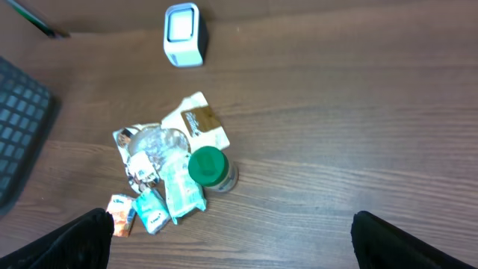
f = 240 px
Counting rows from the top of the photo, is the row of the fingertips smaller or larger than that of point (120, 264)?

Smaller

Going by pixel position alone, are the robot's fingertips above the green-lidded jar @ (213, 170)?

No

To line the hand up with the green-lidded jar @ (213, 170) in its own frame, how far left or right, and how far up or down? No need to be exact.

Left: 4cm; down: 15cm

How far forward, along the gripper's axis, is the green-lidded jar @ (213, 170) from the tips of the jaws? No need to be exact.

Around 26cm

